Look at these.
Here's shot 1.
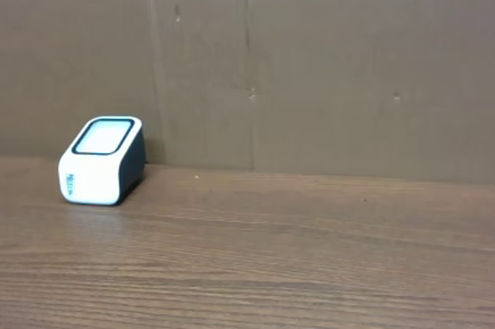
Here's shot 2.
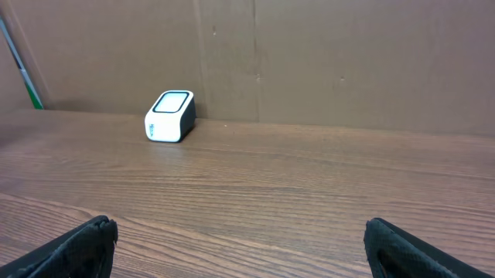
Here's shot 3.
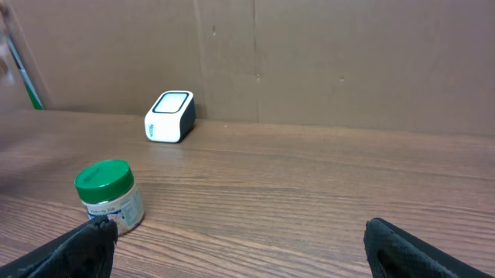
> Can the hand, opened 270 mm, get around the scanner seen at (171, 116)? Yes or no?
yes
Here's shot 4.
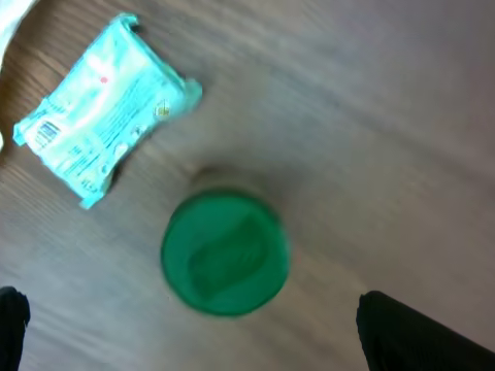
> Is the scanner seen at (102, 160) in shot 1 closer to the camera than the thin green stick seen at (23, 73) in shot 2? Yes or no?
yes
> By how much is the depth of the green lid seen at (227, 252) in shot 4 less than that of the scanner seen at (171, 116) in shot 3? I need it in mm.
395 mm
